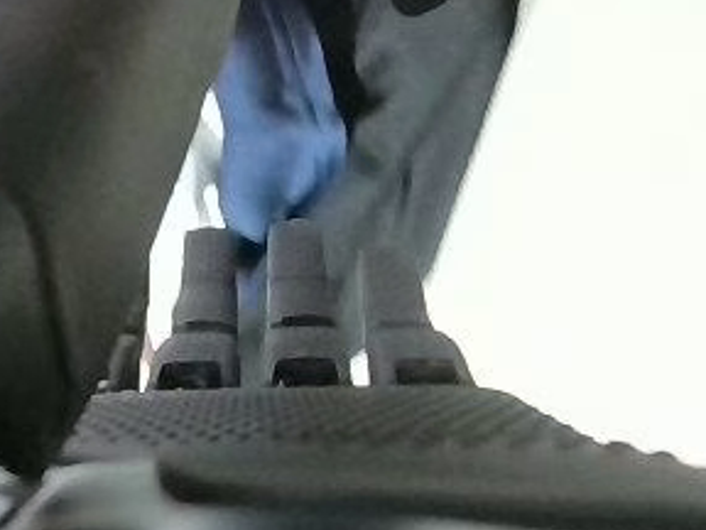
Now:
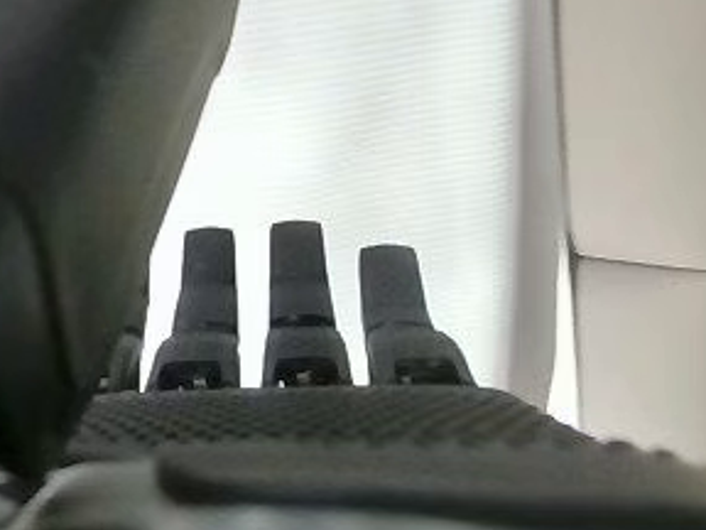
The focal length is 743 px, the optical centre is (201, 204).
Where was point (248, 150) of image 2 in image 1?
out of view
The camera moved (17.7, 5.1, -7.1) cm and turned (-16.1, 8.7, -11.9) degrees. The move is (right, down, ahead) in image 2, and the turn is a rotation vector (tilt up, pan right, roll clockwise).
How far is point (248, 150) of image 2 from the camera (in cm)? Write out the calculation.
Same point in image 1: out of view, so can't triangulate
Depth by eye ~ 34.9 cm
